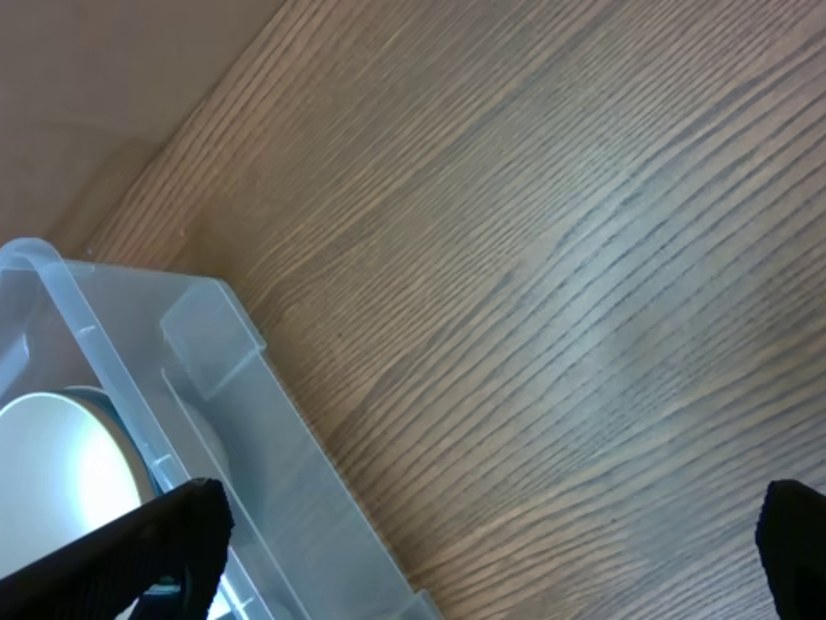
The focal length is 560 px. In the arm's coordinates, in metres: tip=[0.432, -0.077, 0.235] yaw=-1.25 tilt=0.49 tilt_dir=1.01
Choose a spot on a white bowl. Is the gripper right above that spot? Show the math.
White bowl: at (61, 479)
Going straight down, the gripper lands at: (622, 348)
Offset right in the picture ≈ -0.374 m
Offset up in the picture ≈ -0.102 m
Picture right, in the arm's axes = (cos(yaw), sin(yaw)) = (cos(-1.25), sin(-1.25)) = (0.315, -0.949)
Picture up, in the arm's axes = (-sin(yaw), cos(yaw)) = (0.949, 0.315)
Move = offset right × picture right + offset up × picture up = -0.374 × (0.315, -0.949) + (-0.102) × (0.949, 0.315) = (-0.215, 0.323) m
Target = tip + move = (0.432, -0.077) + (-0.215, 0.323) = (0.217, 0.246) m
Length of the move = √((-0.215)² + 0.323²) = 0.388 m
Lined up (within 0.02 m)? 0.388 ≥ 0.02, so no
